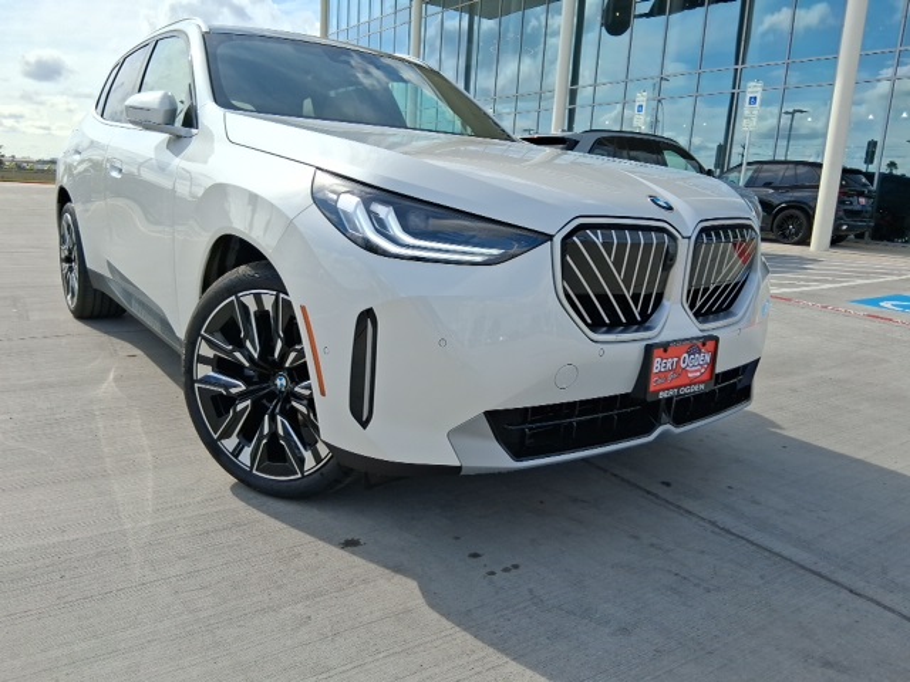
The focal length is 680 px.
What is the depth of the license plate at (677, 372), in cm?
195.6
